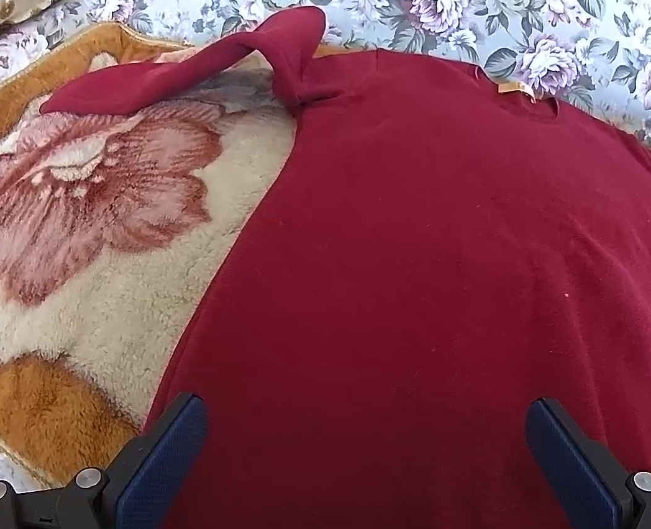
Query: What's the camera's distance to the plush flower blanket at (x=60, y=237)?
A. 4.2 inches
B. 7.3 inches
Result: B.
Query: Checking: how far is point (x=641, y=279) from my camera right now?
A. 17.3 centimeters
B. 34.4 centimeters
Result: A.
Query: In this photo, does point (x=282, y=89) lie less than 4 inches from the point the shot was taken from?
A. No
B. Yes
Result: A.
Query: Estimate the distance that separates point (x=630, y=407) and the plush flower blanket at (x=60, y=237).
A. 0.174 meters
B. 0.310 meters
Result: B.
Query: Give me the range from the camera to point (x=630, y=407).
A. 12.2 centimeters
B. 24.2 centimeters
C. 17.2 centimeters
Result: A.
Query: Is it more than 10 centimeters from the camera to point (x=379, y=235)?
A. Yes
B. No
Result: A.
